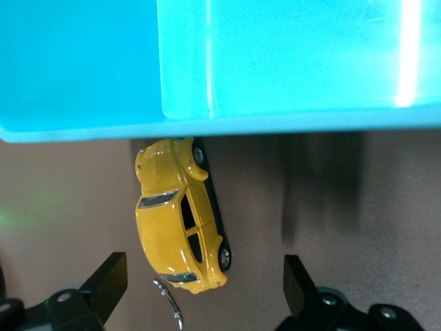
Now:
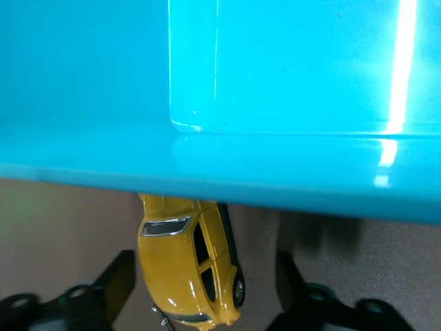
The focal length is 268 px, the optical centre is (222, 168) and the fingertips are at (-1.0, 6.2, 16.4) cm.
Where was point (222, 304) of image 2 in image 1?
[209, 266]
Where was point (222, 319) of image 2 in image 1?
[210, 281]
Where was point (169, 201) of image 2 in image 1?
[161, 178]
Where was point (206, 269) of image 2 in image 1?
[192, 234]
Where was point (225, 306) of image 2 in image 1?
[212, 269]
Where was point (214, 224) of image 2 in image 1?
[200, 198]
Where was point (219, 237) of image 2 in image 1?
[205, 209]
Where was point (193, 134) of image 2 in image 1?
[181, 120]
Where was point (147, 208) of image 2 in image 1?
[143, 187]
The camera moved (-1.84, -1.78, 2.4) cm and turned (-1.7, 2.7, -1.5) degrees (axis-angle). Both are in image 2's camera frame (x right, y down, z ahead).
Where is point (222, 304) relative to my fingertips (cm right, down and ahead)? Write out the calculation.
In image 1: (209, 266)
Lens distortion: small
Without the rotation = (209, 266) rotated by (1.7, -2.7, 1.5) degrees = (194, 257)
Shift in y = 257 - 304 = -47 px
Pixels from centre = 257 - 168 = 89 px
Depth = (focal length * move down - pixels from centre * move ahead) / shift = (268 * (-1.78) - 89 * 2.4) / (-47) = (-477.04 - 213.6) / (-47) = -690.64 / (-47) = 14.7 cm
Right of the camera = (x - centre x) * depth / focal length = (222 - 222) * 14.7 / 268 = 0.0 cm
Down from the camera = (y - centre y) * depth / focal length = (304 - 168) * 14.7 / 268 = 7.5 cm
From the fingertips = (right, down, depth) - fingertips = (0.0, 7.5, 14.7) - (-1.0, 6.2, 16.4) = (1.0, 1.3, -1.7) cm
Between the fingers? maybe
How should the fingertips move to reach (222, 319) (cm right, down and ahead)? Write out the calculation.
In image 1: (210, 281)
Lens distortion: small
Without the rotation = (210, 281) rotated by (1.7, -2.7, 1.5) degrees = (195, 272)
Shift in y = 272 - 319 = -47 px
Pixels from centre = 272 - 168 = 104 px
Depth = (focal length * move down - pixels from centre * move ahead) / shift = (268 * (-1.78) - 104 * 2.4) / (-47) = (-477.04 - 249.6) / (-47) = -726.64 / (-47) = 15.5 cm
Right of the camera = (x - centre x) * depth / focal length = (222 - 222) * 15.5 / 268 = 0.0 cm
Down from the camera = (y - centre y) * depth / focal length = (319 - 168) * 15.5 / 268 = 8.7 cm
From the fingertips = (right, down, depth) - fingertips = (0.0, 8.7, 15.5) - (-1.0, 6.2, 16.4) = (1.0, 2.5, -0.9) cm
Between the fingers? no
